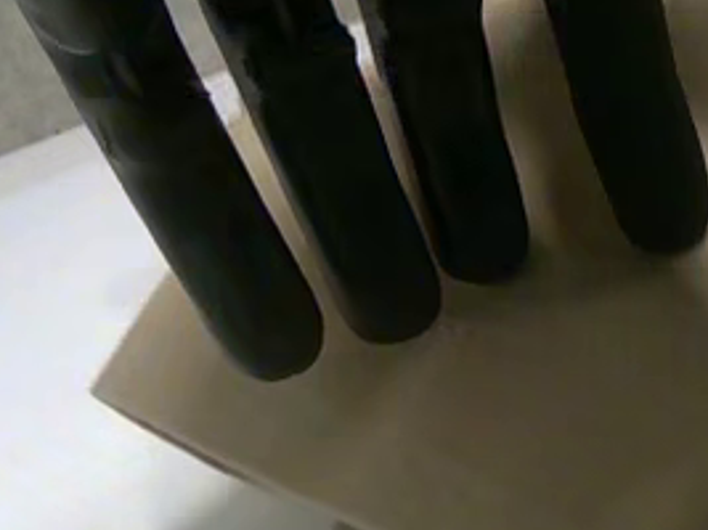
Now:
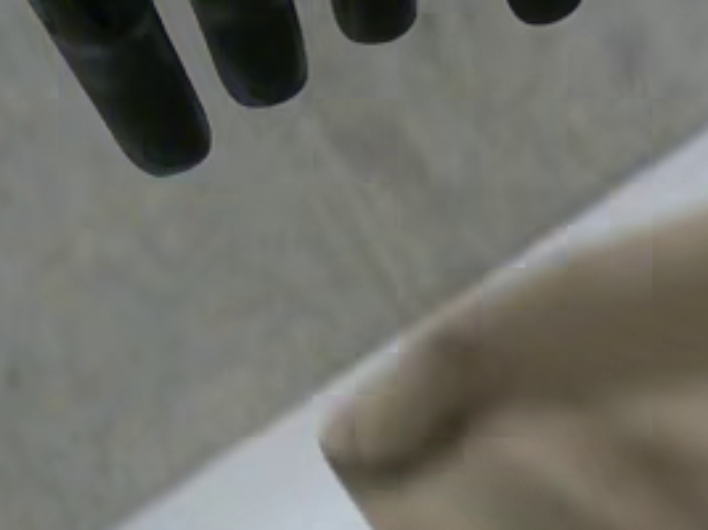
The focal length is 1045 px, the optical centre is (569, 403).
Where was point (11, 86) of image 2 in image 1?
out of view
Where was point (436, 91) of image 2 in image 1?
out of view
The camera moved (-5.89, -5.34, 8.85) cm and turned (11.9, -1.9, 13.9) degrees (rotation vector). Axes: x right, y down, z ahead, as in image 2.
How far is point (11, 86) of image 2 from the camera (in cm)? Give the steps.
Same point in image 1: out of view, so can't triangulate
Depth by eye ~ 53.8 cm
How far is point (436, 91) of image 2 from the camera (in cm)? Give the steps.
Same point in image 1: out of view, so can't triangulate
Depth by eye ~ 63.4 cm
